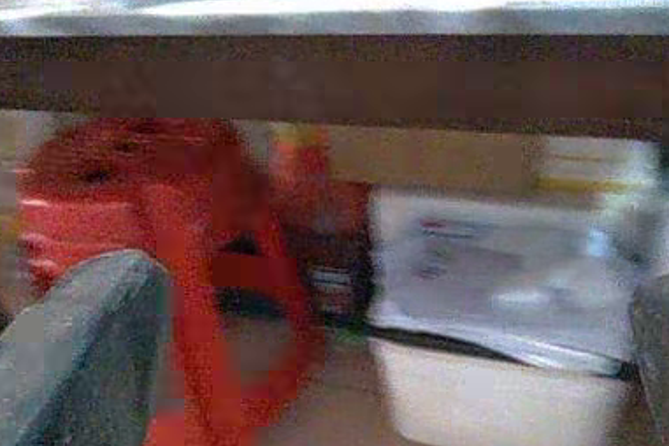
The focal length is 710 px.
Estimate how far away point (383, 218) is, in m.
1.06
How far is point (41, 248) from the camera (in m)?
0.88
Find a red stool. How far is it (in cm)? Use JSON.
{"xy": [171, 188], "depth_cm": 82.8}
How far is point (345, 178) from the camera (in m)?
1.08
